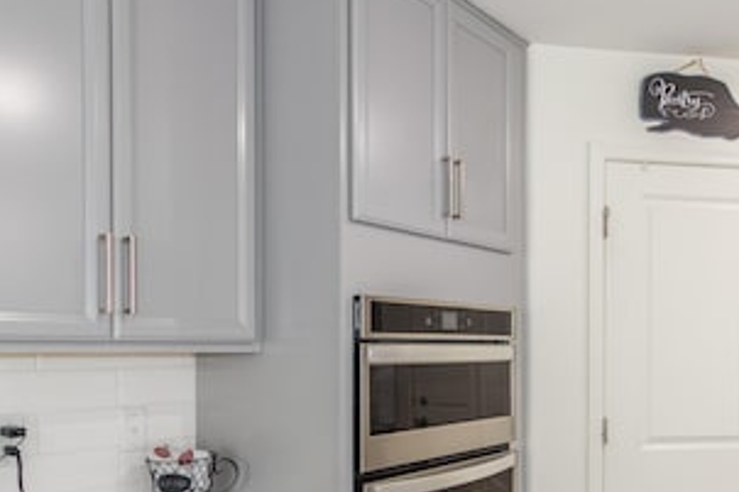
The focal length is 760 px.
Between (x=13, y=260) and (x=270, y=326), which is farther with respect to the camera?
(x=270, y=326)

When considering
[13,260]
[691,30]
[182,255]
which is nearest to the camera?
[13,260]

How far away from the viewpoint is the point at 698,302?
101 inches

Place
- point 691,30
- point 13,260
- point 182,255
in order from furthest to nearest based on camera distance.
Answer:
point 691,30
point 182,255
point 13,260

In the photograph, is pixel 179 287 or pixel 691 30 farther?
pixel 691 30

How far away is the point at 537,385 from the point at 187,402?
1.13 m

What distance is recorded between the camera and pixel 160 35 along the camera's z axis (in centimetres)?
191

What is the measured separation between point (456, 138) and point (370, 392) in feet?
2.77

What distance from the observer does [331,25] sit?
1978 mm

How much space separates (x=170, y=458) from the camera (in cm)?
197

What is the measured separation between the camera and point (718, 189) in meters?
2.63

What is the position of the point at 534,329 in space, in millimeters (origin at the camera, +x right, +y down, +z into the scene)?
(572, 288, 2533)

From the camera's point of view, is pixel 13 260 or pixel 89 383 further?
pixel 89 383

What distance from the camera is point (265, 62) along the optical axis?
2.13m

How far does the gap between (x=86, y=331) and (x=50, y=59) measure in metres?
0.56

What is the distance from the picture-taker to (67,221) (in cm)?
169

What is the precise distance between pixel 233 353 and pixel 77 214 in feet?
1.87

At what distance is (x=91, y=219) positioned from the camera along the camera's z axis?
5.66 ft

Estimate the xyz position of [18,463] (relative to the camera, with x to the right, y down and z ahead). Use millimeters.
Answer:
(-817, 522, 1847)

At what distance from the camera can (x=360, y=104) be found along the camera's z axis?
6.50ft

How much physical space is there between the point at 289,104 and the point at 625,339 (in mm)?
1376

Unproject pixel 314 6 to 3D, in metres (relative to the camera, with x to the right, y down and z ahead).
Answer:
(-0.12, -0.59, 2.03)

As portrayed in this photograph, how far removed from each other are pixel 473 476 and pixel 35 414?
1.16 meters
